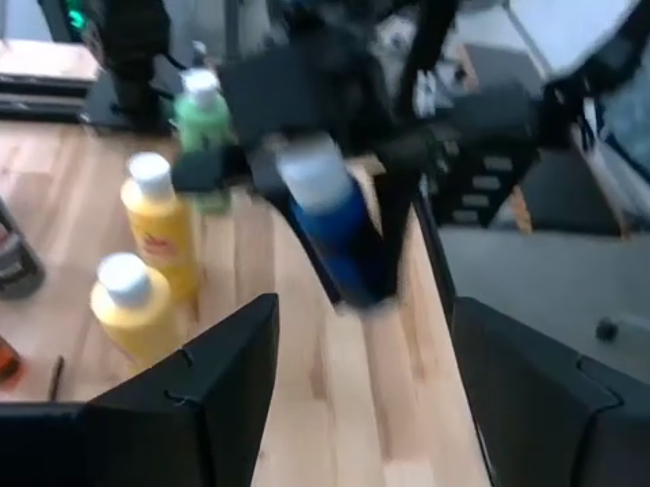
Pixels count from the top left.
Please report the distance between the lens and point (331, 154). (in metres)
The depth is 0.182 m.
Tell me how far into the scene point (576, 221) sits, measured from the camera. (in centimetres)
That's 185.5 cm.
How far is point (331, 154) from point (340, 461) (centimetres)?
Around 29.8 cm.
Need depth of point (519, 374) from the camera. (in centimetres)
Estimated at 7.5 cm.
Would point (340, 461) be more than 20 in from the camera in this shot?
No
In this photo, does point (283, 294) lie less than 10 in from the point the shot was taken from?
No
